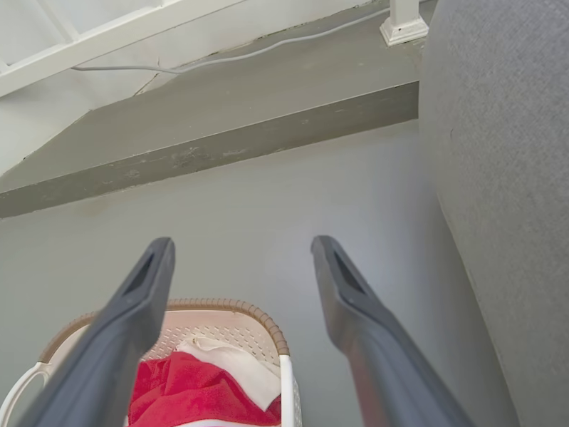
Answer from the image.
Which is farther out, pixel (x=509, y=219) or pixel (x=468, y=18)?
a) pixel (x=509, y=219)
b) pixel (x=468, y=18)

b)

farther from camera: pixel (x=6, y=135) or pixel (x=446, y=297)?
a) pixel (x=446, y=297)
b) pixel (x=6, y=135)

b)

Which is farther from the spot the photo was taken from, pixel (x=363, y=24) or pixel (x=545, y=6)?
a) pixel (x=545, y=6)
b) pixel (x=363, y=24)

b)

Camera distance of pixel (x=72, y=96)?
a) 148.9 centimeters
b) 40.8 centimeters
c) 77.9 centimeters

c)

How far would I have to move to get from pixel (x=363, y=24) to pixel (x=468, y=18) in a straight line?
a) 74.5 centimeters
b) 32.5 centimeters
c) 49.2 centimeters

c)

Distance, pixel (x=545, y=6) to pixel (x=6, y=135)?
a) 799.4 centimeters
b) 92.5 centimeters
c) 189.9 centimeters
d) 389.6 centimeters

b)

